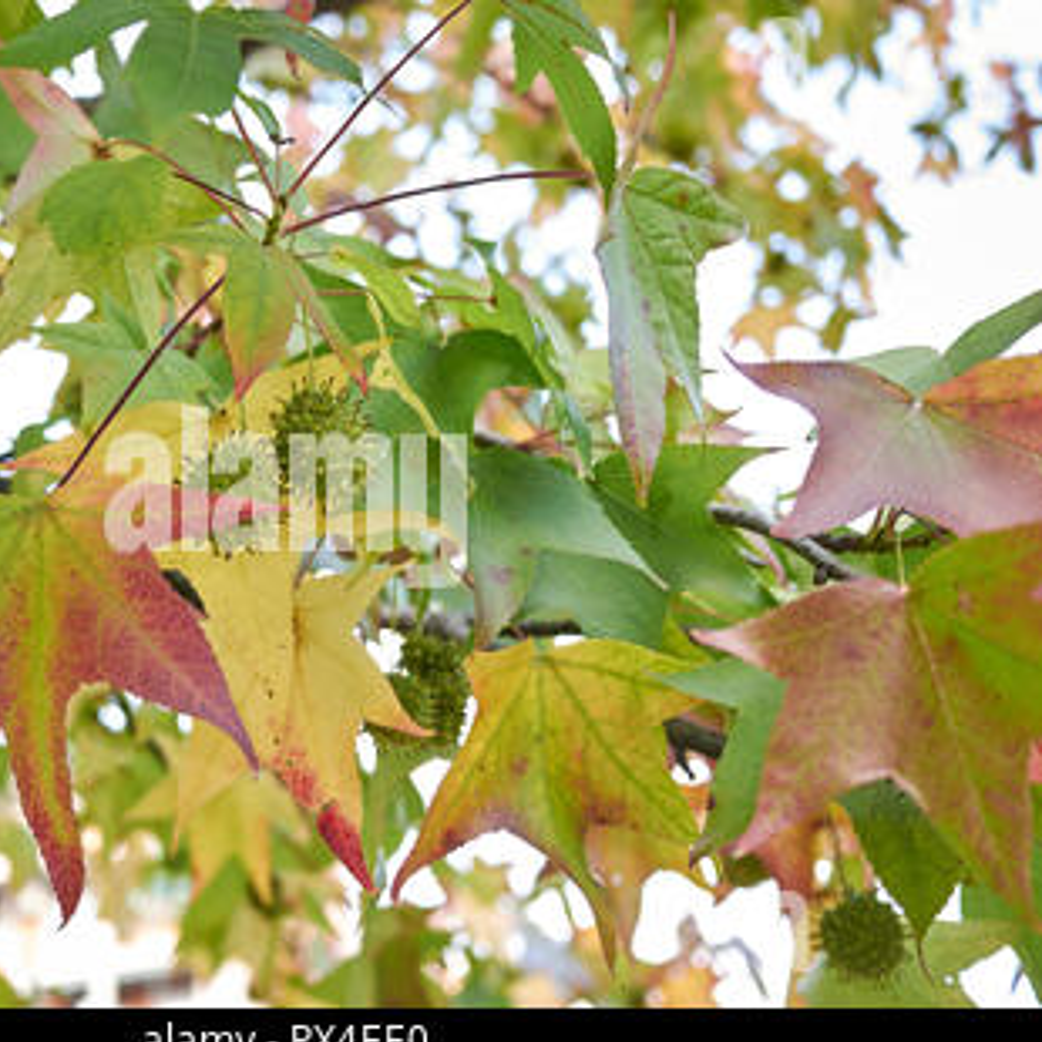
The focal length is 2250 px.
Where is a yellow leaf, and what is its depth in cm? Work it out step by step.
Pixel: (300, 677)
Opposite edges: (250, 556), (368, 885)
Apparent span = sqrt((368 - 250)^2 + (885 - 556)^2) = 350 px
Real span: about 10.9 cm
Depth = focal length * real span / apparent span = 2250 * 10.9 / 350 = 70.1 cm
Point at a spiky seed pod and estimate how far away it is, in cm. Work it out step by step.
Pixel: (317, 418)
Opposite edges: (273, 445), (357, 394)
Apparent span = sqrt((357 - 273)^2 + (445 - 394)^2) = 98 px
Real span: about 3.0 cm
Depth = focal length * real span / apparent span = 2250 * 3.0 / 98 = 68.9 cm
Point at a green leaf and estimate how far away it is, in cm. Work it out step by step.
Pixel: (657, 297)
Opposite edges: (636, 485), (670, 173)
Apparent span = sqrt((670 - 636)^2 + (485 - 173)^2) = 314 px
Real span: about 9.3 cm
Depth = focal length * real span / apparent span = 2250 * 9.3 / 314 = 66.6 cm
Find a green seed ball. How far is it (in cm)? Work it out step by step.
Pixel: (862, 939)
Opposite edges: (821, 915), (902, 959)
Apparent span = sqrt((902 - 821)^2 + (959 - 915)^2) = 92 px
Real span: about 3.5 cm
Depth = focal length * real span / apparent span = 2250 * 3.5 / 92 = 85.6 cm
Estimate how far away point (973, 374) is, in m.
0.651
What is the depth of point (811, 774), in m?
0.600
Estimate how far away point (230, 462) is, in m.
0.683
